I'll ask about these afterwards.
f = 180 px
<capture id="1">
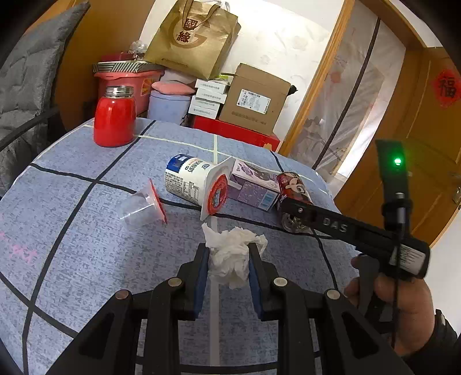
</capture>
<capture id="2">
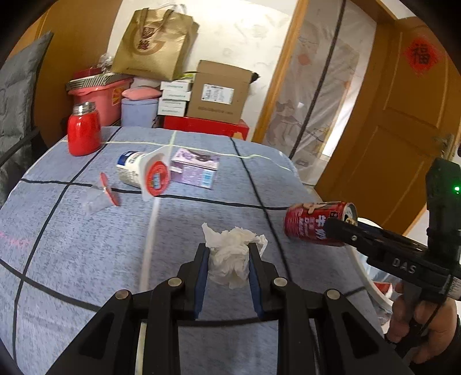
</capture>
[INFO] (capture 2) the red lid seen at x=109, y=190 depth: 17.5 centimeters.
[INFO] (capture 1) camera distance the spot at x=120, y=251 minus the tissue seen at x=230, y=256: 2.2 centimeters.
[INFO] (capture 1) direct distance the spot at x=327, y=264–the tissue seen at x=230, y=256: 16.8 centimeters.
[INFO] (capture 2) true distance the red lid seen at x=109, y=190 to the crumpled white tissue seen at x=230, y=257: 16.4 centimeters.
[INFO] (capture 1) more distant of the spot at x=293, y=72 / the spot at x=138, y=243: The spot at x=293, y=72.
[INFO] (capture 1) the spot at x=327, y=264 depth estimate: 20.0 centimeters.
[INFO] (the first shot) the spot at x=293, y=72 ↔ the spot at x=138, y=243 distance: 95.2 centimeters.
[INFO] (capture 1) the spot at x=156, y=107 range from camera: 61.3 centimeters.
